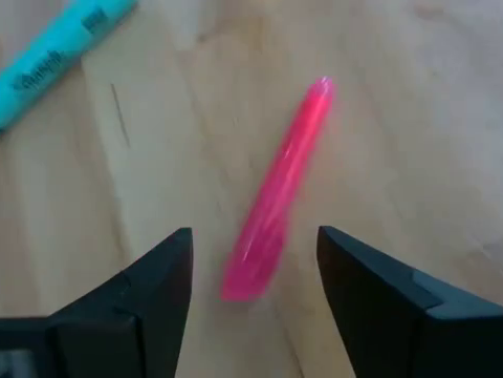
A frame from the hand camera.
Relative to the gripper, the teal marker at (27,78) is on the left.
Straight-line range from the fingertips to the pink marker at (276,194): 2 centimetres.
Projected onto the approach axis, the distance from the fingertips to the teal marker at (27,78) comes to 7 centimetres.
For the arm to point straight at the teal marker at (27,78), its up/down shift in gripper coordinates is 5 centimetres up.
